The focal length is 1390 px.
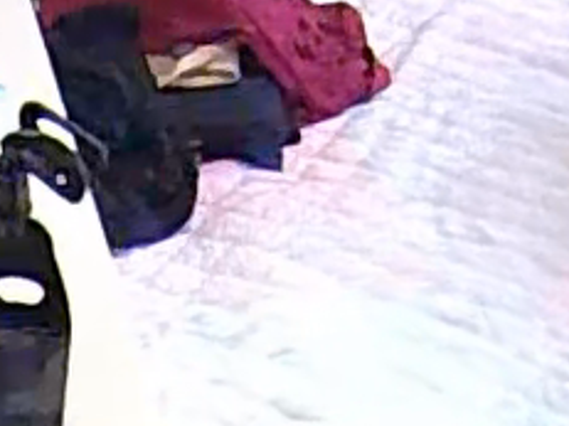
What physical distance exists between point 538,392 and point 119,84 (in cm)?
51.5

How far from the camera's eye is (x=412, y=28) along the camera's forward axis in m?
1.756

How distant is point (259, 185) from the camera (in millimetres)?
1429

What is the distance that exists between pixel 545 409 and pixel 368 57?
523 millimetres

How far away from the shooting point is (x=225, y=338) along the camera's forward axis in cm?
126.1

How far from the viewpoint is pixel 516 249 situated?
1.432 metres

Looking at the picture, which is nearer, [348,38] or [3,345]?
[3,345]

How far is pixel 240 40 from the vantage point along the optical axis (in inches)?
58.31

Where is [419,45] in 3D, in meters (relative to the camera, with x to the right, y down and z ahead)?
(0.167, -0.207, 1.729)

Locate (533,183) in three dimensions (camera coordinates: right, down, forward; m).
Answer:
(0.263, -0.033, 1.514)

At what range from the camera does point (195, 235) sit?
1.361m

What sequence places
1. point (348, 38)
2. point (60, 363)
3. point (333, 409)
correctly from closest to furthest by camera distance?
point (60, 363) < point (333, 409) < point (348, 38)

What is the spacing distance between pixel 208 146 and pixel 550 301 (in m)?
0.372

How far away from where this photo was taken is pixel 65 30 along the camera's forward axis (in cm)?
144.6

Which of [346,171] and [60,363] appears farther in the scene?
[346,171]

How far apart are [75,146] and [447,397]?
62.5 cm

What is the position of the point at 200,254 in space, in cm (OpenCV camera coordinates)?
(-8.1, 4.0, 134.0)

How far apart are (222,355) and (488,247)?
1.082 feet

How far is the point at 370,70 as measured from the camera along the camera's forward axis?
1.612 meters

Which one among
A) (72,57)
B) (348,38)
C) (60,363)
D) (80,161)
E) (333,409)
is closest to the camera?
(80,161)

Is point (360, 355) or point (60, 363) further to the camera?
point (360, 355)

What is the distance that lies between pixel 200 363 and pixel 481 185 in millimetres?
421

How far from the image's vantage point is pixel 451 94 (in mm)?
1644
